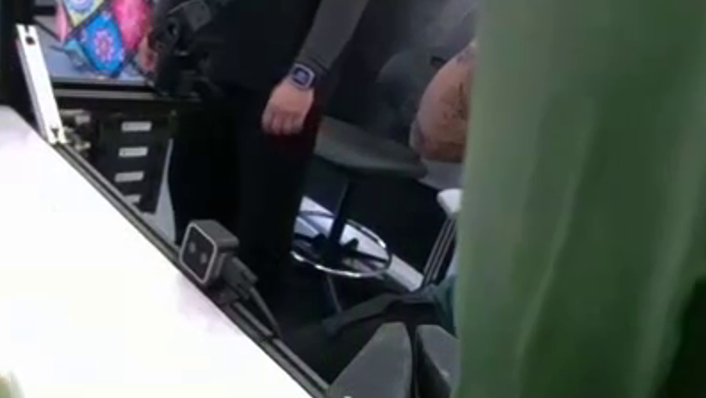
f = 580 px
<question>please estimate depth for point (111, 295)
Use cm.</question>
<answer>About 48.8 cm.</answer>
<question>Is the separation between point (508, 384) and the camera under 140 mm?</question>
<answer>Yes.</answer>
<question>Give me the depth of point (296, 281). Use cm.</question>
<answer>About 198.2 cm.</answer>
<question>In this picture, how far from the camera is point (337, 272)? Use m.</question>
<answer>About 2.062 m.</answer>
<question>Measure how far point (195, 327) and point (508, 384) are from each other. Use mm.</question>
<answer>About 460 mm.</answer>
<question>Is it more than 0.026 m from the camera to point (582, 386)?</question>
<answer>Yes.</answer>
